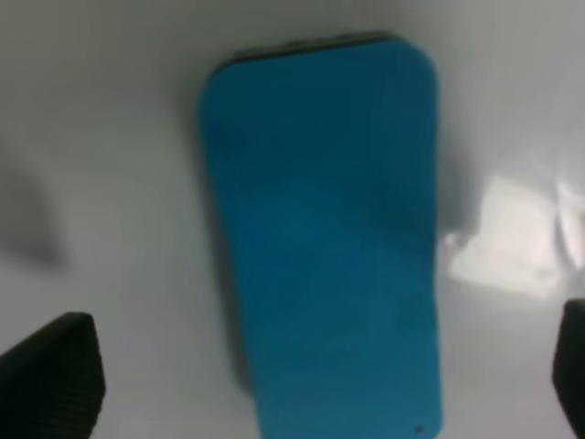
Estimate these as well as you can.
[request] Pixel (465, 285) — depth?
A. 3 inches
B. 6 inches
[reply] B. 6 inches
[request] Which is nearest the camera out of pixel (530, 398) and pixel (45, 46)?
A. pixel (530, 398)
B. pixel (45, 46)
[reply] B. pixel (45, 46)
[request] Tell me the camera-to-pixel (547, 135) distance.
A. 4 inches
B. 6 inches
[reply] B. 6 inches
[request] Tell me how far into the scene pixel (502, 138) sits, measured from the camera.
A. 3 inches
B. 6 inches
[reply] B. 6 inches
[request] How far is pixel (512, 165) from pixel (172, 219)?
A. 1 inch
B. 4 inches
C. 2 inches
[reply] B. 4 inches
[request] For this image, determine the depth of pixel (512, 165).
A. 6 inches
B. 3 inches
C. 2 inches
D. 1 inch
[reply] A. 6 inches
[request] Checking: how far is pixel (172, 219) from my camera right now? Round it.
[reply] 6 inches
